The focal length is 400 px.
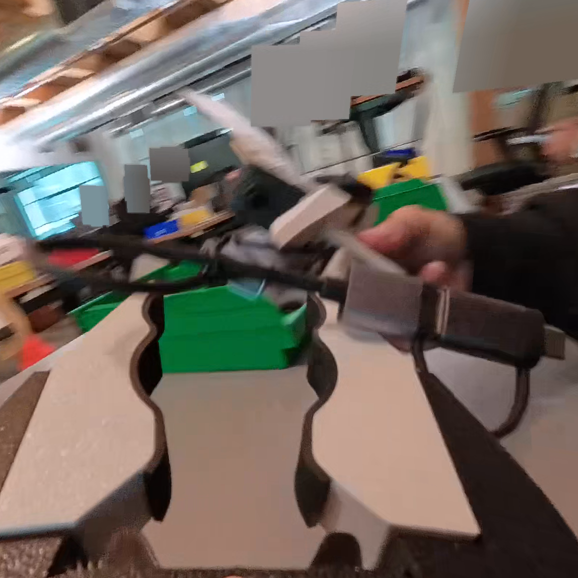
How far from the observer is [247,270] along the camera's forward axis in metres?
0.123

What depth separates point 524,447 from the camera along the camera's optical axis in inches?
9.86

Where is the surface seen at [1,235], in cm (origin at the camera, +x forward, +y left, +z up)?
(232.8, 179.3, 31.8)

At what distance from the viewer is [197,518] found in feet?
0.795

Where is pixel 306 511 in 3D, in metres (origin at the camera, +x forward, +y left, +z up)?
(0.076, -0.003, -0.044)

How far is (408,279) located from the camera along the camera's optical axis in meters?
0.114

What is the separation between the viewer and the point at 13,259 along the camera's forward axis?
7.399ft

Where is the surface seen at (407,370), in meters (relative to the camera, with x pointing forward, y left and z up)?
(0.098, -0.027, -0.020)

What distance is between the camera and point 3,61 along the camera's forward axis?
3920 mm

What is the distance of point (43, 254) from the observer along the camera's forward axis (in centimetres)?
12.7

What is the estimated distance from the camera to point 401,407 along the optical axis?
0.086 m

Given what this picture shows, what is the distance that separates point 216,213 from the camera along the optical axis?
3801mm
